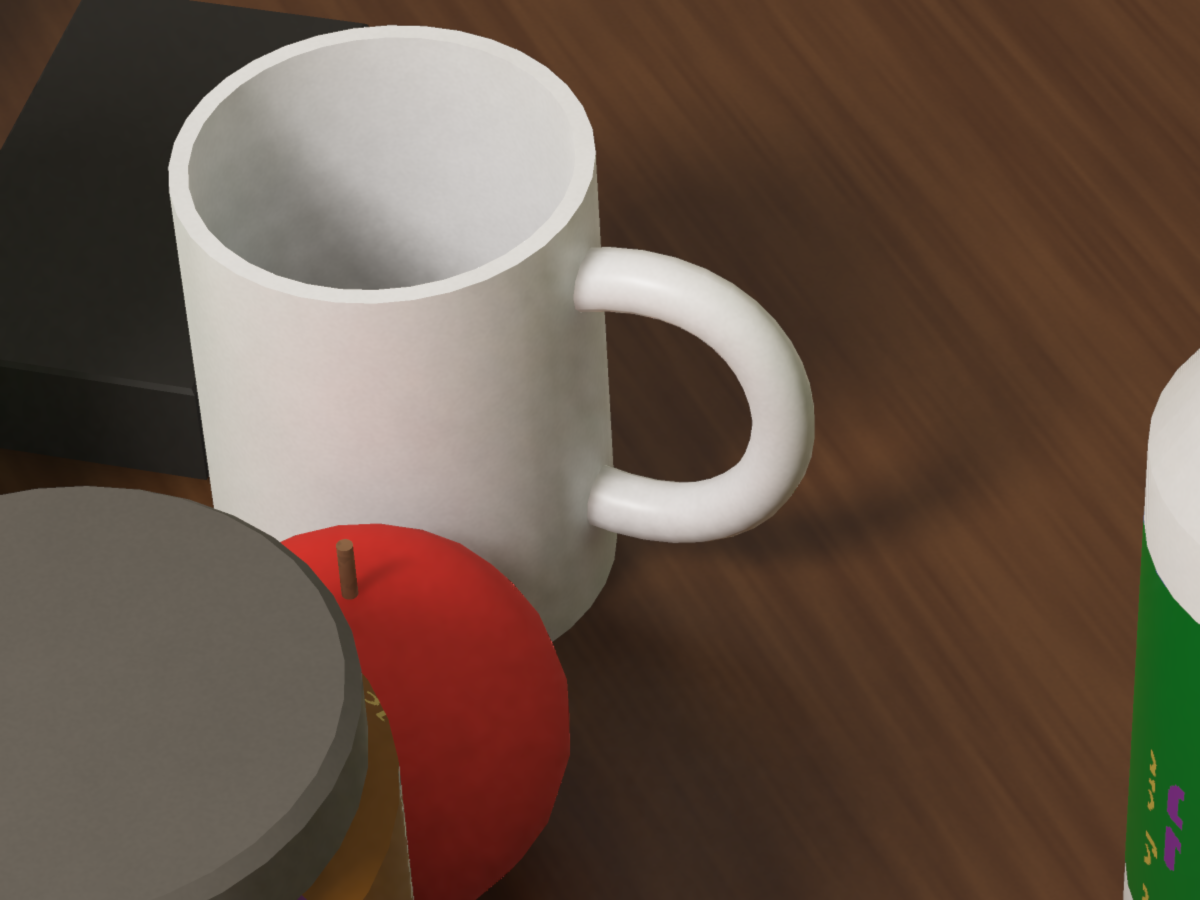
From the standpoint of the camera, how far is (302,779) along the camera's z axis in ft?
1.888

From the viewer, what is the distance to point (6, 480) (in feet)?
2.590

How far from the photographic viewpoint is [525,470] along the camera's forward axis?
2.385 ft

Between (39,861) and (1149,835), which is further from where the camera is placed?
(1149,835)

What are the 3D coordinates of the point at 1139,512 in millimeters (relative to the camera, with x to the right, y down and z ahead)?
(90, 10, 772)

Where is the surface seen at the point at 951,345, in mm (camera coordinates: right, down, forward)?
(61, -18, 804)

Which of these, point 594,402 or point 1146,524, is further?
point 594,402

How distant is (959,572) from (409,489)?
100mm

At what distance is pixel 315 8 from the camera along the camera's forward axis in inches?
34.60

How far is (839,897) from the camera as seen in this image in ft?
2.345

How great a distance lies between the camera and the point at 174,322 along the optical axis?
785mm

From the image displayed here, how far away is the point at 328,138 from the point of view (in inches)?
29.53

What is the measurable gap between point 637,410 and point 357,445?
9.3 cm

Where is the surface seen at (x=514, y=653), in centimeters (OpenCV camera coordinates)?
(-1.3, 3.0, 68.9)

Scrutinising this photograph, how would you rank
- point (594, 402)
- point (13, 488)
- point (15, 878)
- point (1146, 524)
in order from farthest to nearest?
1. point (13, 488)
2. point (594, 402)
3. point (1146, 524)
4. point (15, 878)

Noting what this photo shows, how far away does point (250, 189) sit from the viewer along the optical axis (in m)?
0.746

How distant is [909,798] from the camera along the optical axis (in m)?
0.729

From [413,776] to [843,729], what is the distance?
92 millimetres

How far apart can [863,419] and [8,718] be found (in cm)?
24.2

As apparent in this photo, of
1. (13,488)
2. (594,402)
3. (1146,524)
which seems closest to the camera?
(1146,524)

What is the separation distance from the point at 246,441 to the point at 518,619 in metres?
0.060

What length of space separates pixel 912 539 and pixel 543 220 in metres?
0.083

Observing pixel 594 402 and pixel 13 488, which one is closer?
pixel 594 402
